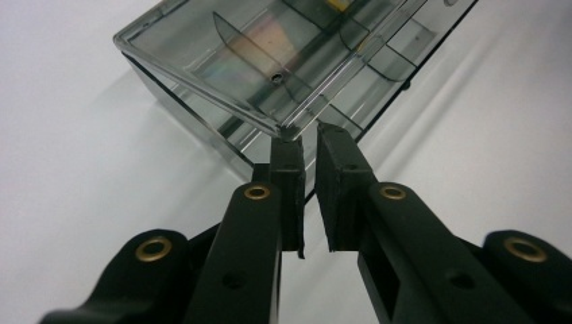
Query: Compute the depth of pixel (489, 111) in camera coordinates.
(a) 40 cm (b) 21 cm
Result: (b) 21 cm
Query: Could you estimate how far pixel (103, 110) is from the camera?
(a) 19 cm (b) 39 cm
Result: (a) 19 cm
Query: Estimate the real-world distance between pixel (37, 234) and pixel (34, 120).
(a) 1 cm (b) 7 cm (c) 4 cm (d) 2 cm
Result: (b) 7 cm
Query: State how much farther from the camera pixel (124, 61) is than pixel (37, 234).
(a) 4 cm (b) 2 cm (c) 6 cm
Result: (a) 4 cm
Query: checking depth order, pixel (283, 281) or pixel (350, 212) nearer the camera?
(a) pixel (283, 281) (b) pixel (350, 212)
Result: (b) pixel (350, 212)
Query: Is the separation between pixel (34, 120) and the camera under 10 cm?
(a) Yes (b) No
Result: (b) No
